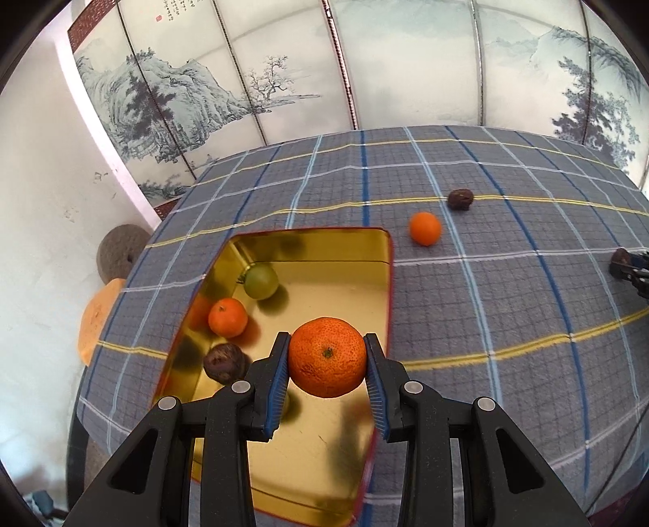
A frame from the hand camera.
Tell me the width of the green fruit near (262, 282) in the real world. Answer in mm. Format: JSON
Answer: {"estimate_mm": 37}
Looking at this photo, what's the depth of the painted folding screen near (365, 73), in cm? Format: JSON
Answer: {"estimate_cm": 63.0}
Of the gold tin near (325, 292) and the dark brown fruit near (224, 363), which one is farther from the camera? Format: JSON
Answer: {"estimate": "gold tin"}
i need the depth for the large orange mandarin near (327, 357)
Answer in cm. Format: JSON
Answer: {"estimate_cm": 9.1}
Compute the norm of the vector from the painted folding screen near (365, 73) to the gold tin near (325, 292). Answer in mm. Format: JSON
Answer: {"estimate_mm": 803}
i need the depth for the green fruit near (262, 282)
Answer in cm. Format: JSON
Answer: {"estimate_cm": 23.9}
